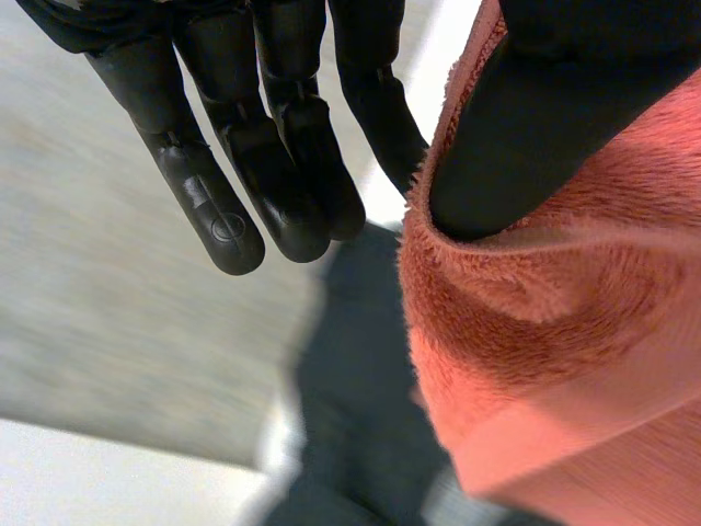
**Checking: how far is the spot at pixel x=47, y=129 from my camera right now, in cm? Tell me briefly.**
Close to 49.2 centimeters.

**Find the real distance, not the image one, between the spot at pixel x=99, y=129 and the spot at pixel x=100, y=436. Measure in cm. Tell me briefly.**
~38.3 centimeters

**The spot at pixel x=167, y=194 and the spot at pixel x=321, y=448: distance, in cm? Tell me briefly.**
The distance is about 37.4 centimeters.

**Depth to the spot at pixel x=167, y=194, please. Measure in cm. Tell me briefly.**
I'd estimate 54.4 centimeters.

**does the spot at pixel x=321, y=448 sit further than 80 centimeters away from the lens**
no

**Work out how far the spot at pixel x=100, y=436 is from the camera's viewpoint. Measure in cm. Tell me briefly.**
54.4 centimeters.

